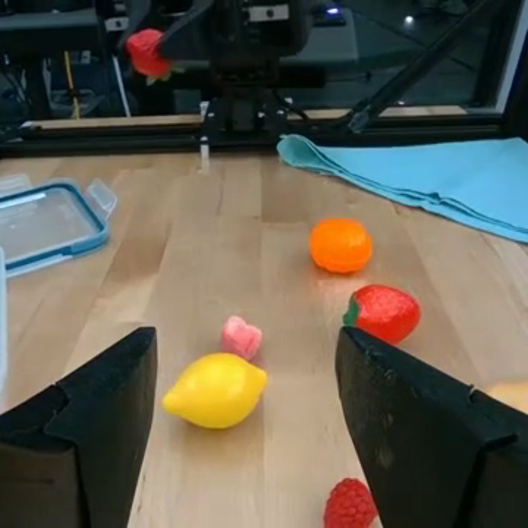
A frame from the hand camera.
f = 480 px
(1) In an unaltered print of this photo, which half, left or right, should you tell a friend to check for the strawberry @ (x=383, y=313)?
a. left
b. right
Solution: b. right
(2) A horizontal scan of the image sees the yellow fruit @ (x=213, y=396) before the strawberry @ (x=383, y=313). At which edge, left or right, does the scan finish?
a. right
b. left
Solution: a. right
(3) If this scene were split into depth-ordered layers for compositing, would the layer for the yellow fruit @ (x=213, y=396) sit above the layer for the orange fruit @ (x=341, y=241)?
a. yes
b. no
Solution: a. yes
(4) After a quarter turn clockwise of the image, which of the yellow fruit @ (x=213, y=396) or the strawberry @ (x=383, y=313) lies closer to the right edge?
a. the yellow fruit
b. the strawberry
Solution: b. the strawberry
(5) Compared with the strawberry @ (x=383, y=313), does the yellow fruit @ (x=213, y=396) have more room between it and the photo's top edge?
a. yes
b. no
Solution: a. yes
